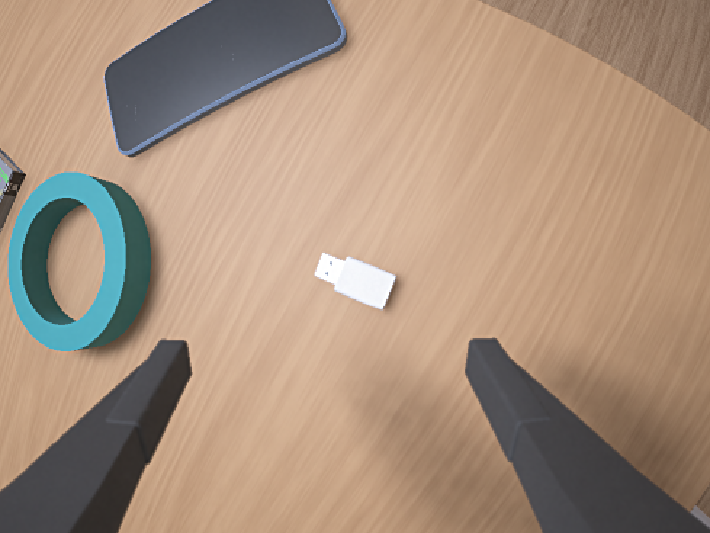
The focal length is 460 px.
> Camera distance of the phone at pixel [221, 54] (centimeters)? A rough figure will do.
Depth: 24 cm.
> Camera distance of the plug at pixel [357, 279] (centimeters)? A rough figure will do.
Depth: 22 cm.
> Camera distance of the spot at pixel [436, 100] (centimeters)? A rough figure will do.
Depth: 22 cm.
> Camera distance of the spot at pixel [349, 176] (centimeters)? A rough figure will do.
Depth: 23 cm.
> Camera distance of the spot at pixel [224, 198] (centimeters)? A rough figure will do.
Depth: 24 cm.
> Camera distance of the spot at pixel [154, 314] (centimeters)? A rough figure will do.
Depth: 25 cm.
